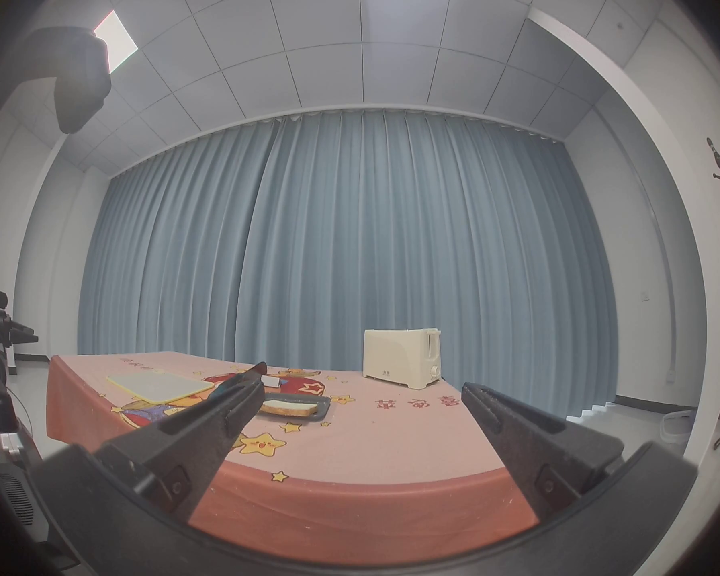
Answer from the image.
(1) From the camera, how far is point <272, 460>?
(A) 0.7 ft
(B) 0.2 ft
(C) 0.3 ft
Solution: (A) 0.7 ft
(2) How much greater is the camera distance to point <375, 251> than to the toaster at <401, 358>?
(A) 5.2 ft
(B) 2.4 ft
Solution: (B) 2.4 ft
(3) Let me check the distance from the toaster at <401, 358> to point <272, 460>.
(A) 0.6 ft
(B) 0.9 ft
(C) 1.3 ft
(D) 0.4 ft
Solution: (C) 1.3 ft
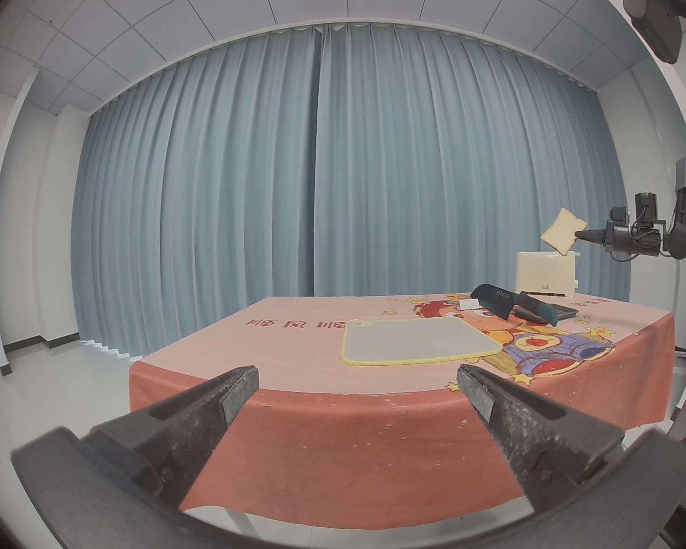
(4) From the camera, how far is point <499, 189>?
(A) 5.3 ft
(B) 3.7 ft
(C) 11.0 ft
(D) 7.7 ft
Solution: (B) 3.7 ft
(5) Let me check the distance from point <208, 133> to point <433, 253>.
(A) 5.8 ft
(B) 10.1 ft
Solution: (A) 5.8 ft
